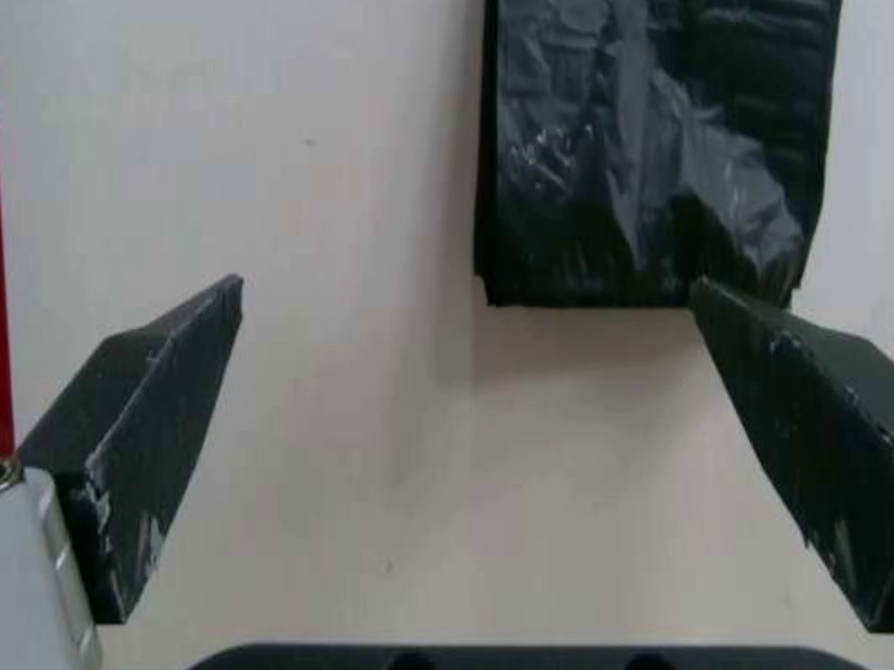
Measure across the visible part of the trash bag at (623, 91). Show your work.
Real size ~ 31.4 cm
Endpoints: (484, 85), (831, 101)
Size in the image = sqrt((831 - 484)**2 + (101 - 85)**2) = 347 px
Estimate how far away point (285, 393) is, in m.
0.533
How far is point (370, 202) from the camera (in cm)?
50.8
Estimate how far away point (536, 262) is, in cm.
45.0
